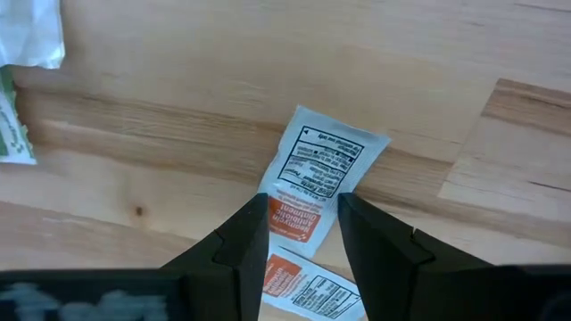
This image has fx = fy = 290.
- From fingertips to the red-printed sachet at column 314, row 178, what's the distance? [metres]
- 0.014 metres
